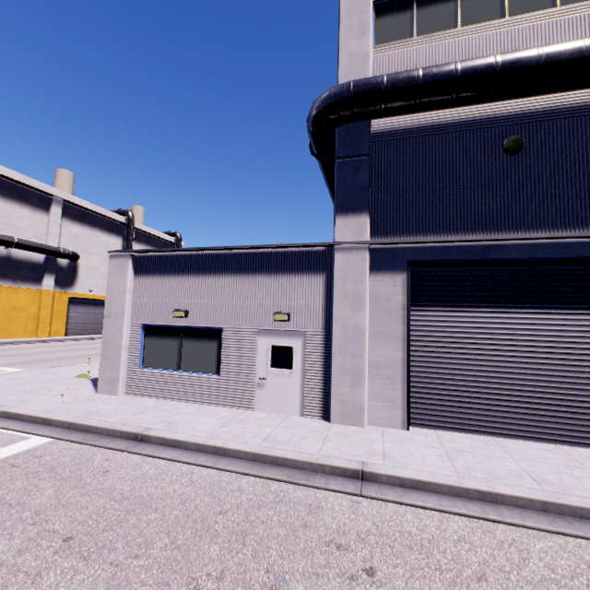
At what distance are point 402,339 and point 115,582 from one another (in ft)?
22.8

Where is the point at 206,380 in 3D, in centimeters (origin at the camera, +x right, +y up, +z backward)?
(-276, -268, -926)

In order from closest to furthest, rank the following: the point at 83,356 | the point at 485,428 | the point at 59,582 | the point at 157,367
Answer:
the point at 59,582, the point at 485,428, the point at 157,367, the point at 83,356

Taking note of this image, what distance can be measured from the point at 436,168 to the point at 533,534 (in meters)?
7.86

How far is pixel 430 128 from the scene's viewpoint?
8.14m

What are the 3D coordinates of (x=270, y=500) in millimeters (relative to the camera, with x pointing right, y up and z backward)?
(-407, -3417, -4914)

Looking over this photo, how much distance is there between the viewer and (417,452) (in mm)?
6332

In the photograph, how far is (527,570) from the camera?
3674mm

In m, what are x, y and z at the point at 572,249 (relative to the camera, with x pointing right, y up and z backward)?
(6.59, 1.09, -7.02)

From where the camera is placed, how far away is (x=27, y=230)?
2944 centimetres

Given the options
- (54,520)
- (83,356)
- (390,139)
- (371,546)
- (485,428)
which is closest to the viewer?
(371,546)

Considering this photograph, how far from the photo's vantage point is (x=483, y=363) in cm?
755

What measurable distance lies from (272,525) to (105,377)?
27.6 ft

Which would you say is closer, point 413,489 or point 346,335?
point 413,489

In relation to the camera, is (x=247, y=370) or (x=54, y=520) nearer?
(x=54, y=520)

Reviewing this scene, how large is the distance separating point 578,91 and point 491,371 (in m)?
7.25

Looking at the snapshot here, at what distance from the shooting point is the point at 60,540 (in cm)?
389

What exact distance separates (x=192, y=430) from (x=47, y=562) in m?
3.57

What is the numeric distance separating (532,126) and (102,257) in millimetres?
42838

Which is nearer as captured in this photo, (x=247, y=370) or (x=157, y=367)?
(x=247, y=370)

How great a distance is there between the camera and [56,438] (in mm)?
6965

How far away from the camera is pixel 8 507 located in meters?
4.51

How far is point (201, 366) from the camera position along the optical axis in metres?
9.49
